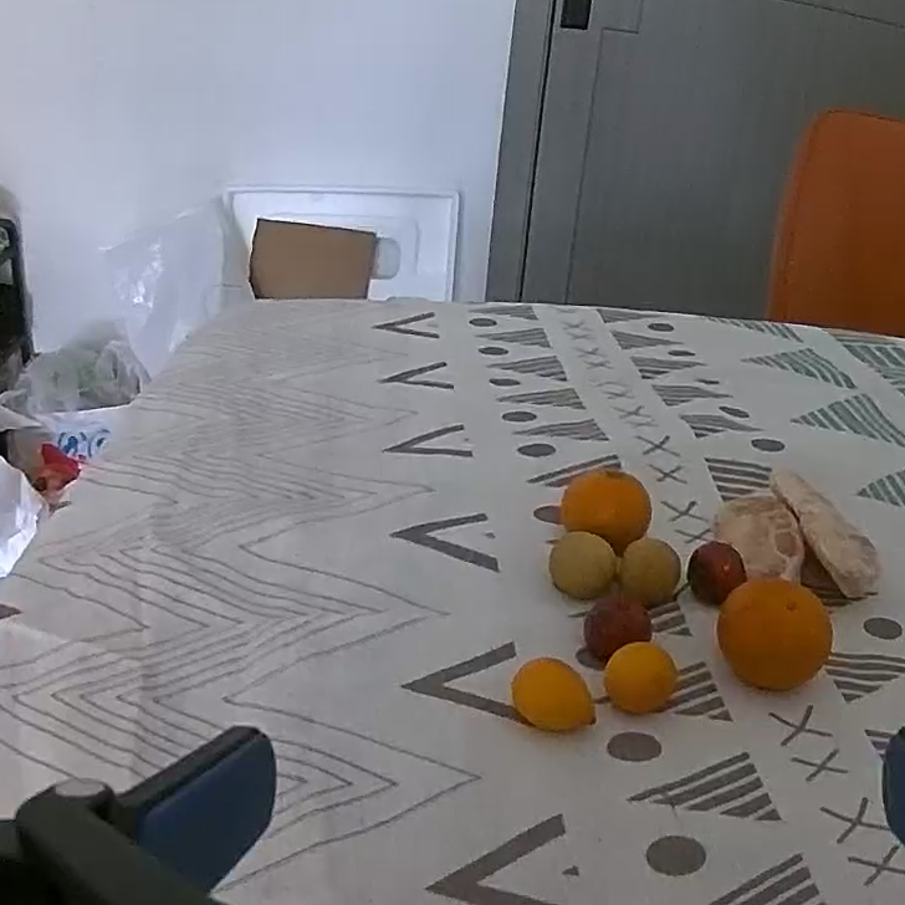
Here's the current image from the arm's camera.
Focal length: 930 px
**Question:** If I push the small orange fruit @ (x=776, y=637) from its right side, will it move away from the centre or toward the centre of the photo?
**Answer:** toward the centre

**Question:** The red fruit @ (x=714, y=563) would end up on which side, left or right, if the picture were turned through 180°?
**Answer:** left

